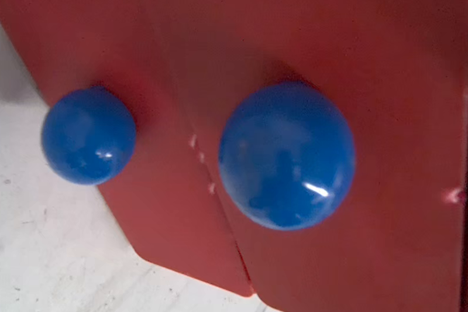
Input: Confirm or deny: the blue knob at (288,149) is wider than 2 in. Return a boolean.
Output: False
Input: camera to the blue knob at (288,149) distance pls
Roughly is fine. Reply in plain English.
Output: That's 3 in.
